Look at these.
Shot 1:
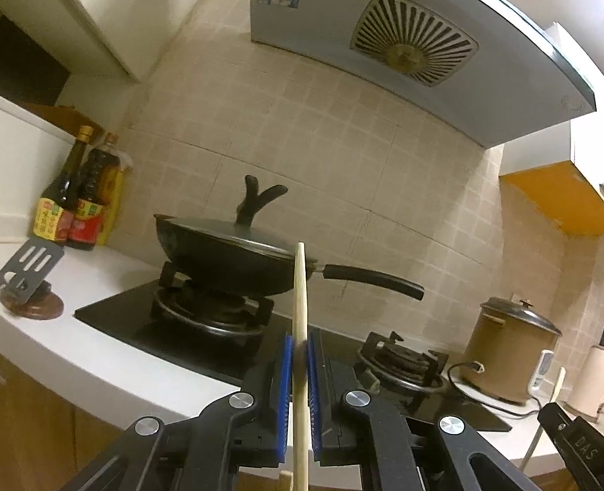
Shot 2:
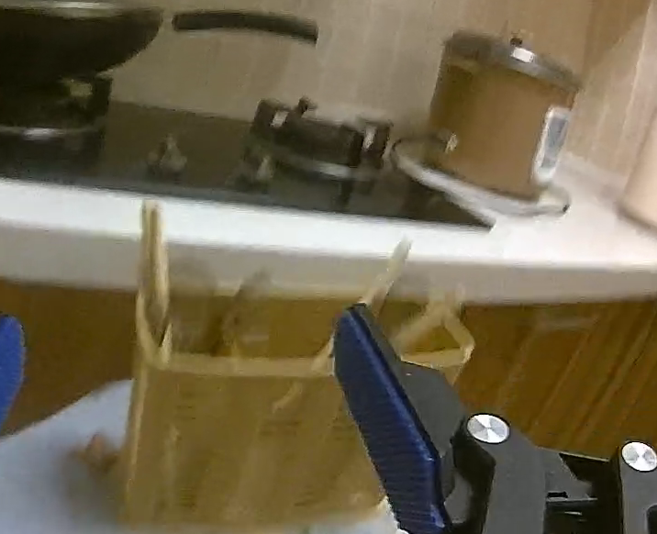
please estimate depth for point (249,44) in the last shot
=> Around 95 cm.
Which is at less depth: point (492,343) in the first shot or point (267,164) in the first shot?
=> Should be point (492,343) in the first shot.
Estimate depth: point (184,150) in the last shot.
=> About 64 cm.
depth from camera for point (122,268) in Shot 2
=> Close to 42 cm.
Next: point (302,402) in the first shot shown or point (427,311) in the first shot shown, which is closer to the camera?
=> Pretty sure it's point (302,402) in the first shot shown.
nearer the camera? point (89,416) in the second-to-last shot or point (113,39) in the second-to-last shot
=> I'd say point (89,416) in the second-to-last shot.
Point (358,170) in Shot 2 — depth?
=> Depth: 75 cm.
